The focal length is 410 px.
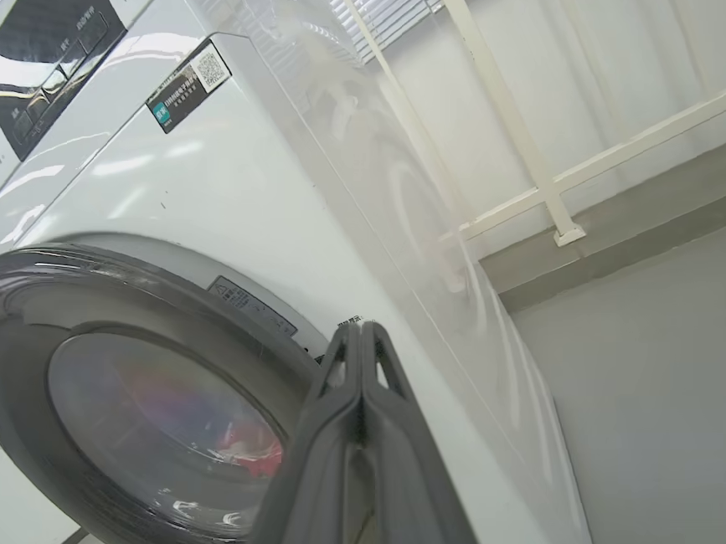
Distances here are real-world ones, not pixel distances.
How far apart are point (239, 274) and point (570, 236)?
993 mm

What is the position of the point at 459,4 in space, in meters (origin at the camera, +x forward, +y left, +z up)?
(0.880, -0.208, 0.580)

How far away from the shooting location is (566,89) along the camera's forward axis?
40.00 inches

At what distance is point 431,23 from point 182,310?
965mm

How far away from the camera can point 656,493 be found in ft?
1.830

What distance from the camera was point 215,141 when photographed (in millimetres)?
273

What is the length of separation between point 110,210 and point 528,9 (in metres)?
1.041

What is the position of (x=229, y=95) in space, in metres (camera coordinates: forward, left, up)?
(0.259, 0.087, 0.114)

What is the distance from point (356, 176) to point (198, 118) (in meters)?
0.135

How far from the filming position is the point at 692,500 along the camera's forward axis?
1.714 feet

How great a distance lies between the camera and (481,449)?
1.135ft

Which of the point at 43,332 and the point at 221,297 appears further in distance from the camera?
the point at 43,332

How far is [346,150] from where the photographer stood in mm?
357

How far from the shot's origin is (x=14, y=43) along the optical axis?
0.283 metres

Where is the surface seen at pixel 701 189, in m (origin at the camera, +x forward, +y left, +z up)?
(0.976, -0.797, 0.195)

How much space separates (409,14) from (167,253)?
3.019 feet

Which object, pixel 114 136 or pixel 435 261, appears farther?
pixel 435 261

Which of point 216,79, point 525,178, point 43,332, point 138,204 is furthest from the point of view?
point 525,178

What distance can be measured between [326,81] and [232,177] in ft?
0.573

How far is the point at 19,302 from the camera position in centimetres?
32.8

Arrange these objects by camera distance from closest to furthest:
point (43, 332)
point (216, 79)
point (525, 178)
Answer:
1. point (216, 79)
2. point (43, 332)
3. point (525, 178)

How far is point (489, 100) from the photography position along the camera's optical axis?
3.315 ft

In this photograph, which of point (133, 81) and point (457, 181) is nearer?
point (133, 81)
